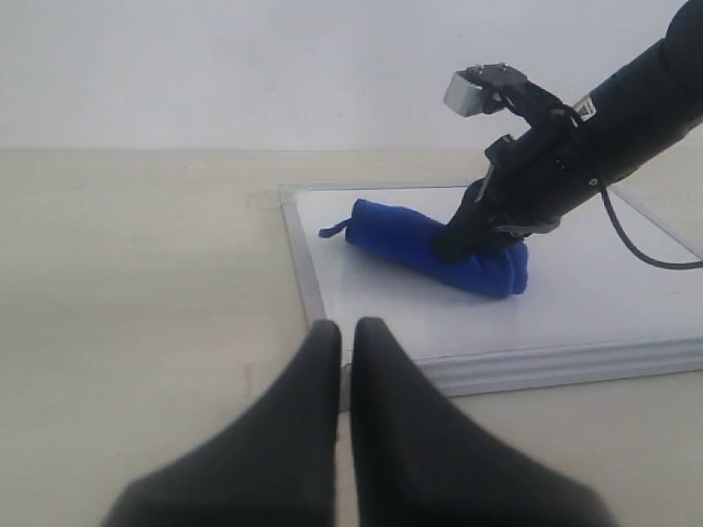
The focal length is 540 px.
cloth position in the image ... [428, 246]
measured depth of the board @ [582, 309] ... 43.7 cm
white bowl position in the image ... Not in view
